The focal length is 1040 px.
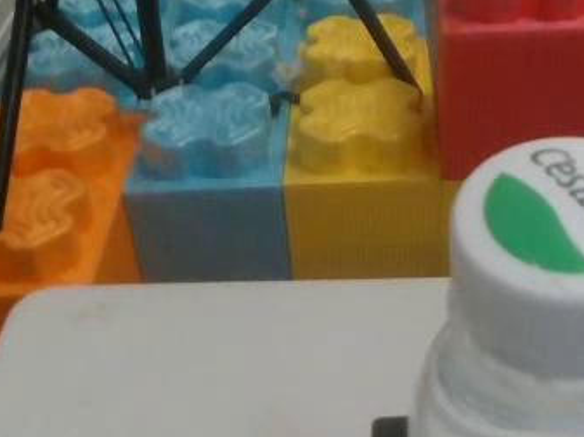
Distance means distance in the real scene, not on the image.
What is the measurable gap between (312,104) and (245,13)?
112mm

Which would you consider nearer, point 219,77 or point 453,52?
point 453,52

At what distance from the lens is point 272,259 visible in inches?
40.84

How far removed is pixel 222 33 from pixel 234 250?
22.1 centimetres

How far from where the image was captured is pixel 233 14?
4.123ft

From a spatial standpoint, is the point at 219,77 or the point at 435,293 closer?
the point at 435,293

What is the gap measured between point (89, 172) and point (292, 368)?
0.436m

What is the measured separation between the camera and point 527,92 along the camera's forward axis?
3.024 ft

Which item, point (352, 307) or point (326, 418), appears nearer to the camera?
point (326, 418)

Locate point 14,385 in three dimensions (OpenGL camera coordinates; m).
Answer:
(-0.172, -0.105, -0.663)

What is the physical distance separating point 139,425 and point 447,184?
0.456m

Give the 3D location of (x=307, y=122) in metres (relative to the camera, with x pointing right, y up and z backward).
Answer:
(0.015, 0.092, -1.015)

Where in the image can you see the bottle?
[564,427]

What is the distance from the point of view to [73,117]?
3.471ft

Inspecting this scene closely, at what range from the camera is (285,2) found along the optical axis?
1303 millimetres

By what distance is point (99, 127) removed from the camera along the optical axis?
104.1 centimetres

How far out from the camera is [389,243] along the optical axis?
1.020m

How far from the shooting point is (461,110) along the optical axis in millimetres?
935
